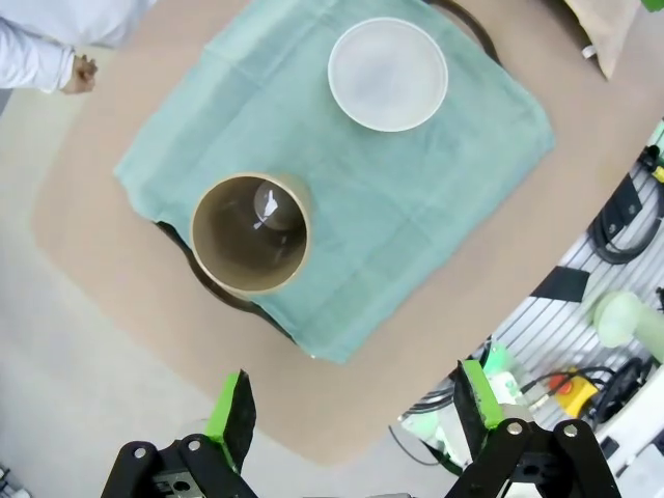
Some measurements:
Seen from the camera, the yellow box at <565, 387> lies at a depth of 599 millimetres.
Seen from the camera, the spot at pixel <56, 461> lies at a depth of 1691 millimetres.
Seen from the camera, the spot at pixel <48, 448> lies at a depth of 1660 millimetres.
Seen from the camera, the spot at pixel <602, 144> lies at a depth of 387 millimetres.
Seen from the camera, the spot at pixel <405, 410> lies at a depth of 490 millimetres.
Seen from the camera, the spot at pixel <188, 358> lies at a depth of 469 millimetres.
